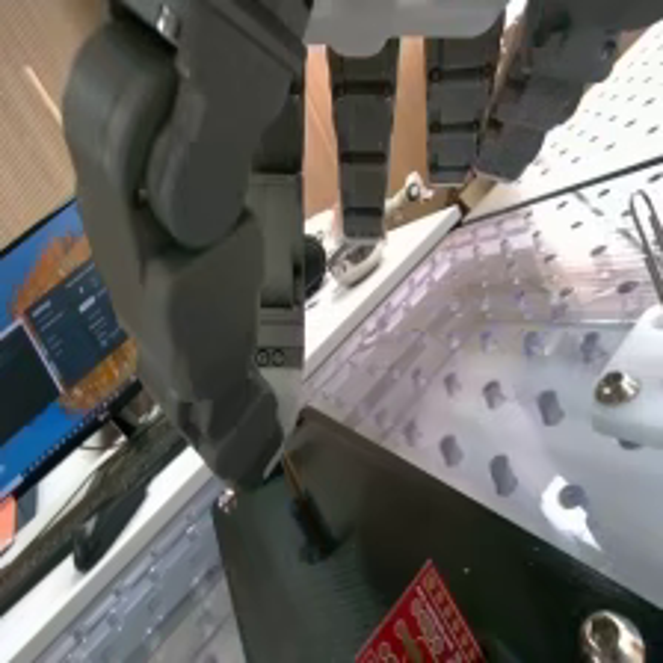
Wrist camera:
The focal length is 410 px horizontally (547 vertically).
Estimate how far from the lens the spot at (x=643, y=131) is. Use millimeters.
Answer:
about 245 millimeters
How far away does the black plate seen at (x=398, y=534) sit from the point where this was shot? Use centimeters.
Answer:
about 11.7 centimeters
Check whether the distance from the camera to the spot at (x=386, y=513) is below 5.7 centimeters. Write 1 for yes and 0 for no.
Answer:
0
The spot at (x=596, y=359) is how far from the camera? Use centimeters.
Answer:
about 13.1 centimeters
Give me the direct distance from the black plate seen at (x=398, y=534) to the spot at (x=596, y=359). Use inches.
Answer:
about 3.1 inches
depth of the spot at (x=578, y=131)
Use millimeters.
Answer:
about 330 millimeters
